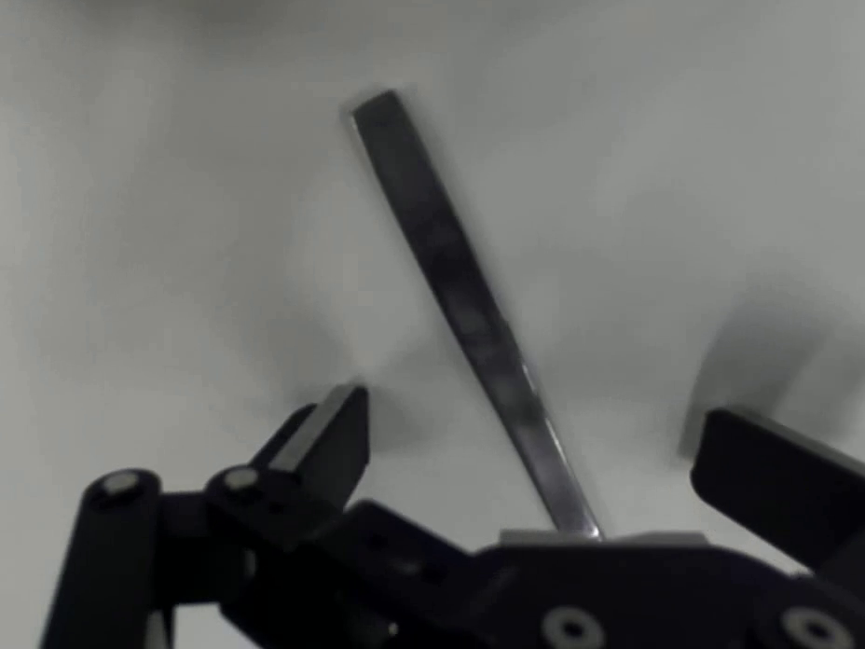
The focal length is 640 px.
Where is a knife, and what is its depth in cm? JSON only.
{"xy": [449, 267], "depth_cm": 13.0}
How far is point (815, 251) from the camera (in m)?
0.122
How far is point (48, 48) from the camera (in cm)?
12.3
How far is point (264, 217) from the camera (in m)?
0.131
